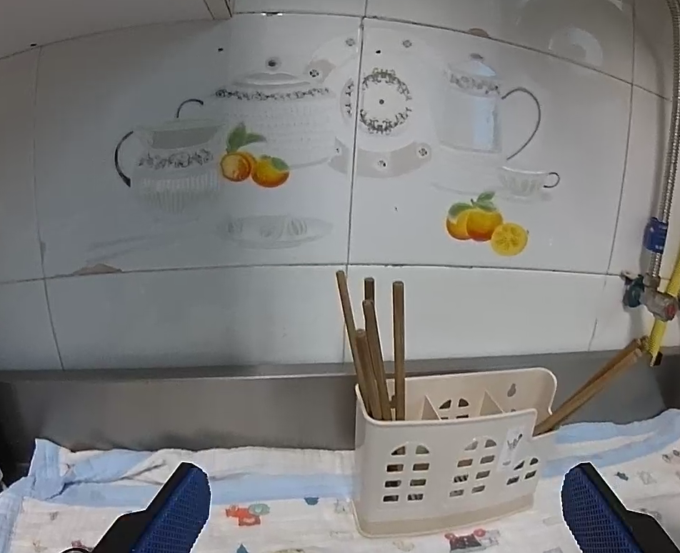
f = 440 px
Which has the larger distance to the camera, the surface at (249,77) or the surface at (490,225)? Answer in a sentence.
Of the two, the surface at (249,77) and the surface at (490,225), the farther is the surface at (490,225).

Tell me the distance between the camera and the surface at (123,344). Answer in a sentence.
From the viewpoint of this photo, the surface at (123,344) is 43.4 cm away.

Please report the distance between the lens and the surface at (622,10). Answer in a sentence.
The camera sees the surface at (622,10) at a depth of 38.9 cm.

How far does the surface at (418,303) lie from the point of view of this shot? Answer in a sentence.
In this image, the depth of the surface at (418,303) is roughly 46.6 cm.

how far away is the surface at (63,376) from the camera in this shot
Tell me briefly.
The surface at (63,376) sits 41.7 cm from the camera.

How far is it from the surface at (622,10) over to the surface at (123,344)? Answer in a sentence.
In the real scene, the surface at (622,10) and the surface at (123,344) are separated by 70.4 cm, point to point.

Depth estimate for the surface at (553,28), please. Answer in a sentence.
The distance from the camera to the surface at (553,28) comes out to 39.3 cm.

